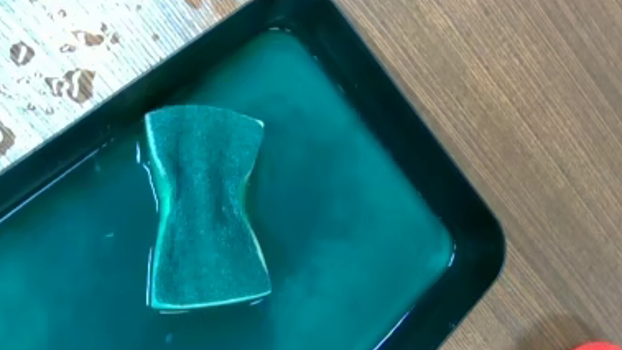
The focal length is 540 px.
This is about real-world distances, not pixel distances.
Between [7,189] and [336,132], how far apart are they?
0.157 m

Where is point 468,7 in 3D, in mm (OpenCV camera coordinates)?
(104, -110, 347)

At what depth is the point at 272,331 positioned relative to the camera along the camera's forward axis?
27.3 centimetres

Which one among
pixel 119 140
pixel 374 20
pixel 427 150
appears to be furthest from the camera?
pixel 374 20

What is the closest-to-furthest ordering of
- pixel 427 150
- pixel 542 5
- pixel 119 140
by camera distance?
pixel 119 140, pixel 427 150, pixel 542 5

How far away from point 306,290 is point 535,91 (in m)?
0.210

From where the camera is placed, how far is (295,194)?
0.940 feet

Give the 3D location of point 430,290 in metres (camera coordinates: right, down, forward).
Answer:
(0.069, 0.067, 0.303)

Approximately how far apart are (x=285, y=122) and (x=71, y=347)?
14.7cm

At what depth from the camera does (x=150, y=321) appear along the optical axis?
0.840ft

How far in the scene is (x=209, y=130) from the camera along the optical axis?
0.247m

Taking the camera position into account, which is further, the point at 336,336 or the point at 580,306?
the point at 580,306

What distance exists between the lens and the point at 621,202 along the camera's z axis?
0.368 metres

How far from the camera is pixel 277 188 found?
0.284 metres

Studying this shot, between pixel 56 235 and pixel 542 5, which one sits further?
pixel 542 5

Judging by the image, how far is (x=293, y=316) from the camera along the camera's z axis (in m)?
0.277

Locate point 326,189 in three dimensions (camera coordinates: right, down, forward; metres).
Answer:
(0.009, 0.008, 0.292)

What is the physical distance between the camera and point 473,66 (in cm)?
34.1

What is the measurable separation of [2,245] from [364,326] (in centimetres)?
17.6

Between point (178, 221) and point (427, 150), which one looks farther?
point (427, 150)

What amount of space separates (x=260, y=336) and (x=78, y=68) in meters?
0.156

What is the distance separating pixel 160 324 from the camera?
257mm

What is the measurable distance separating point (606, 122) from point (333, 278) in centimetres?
24.3
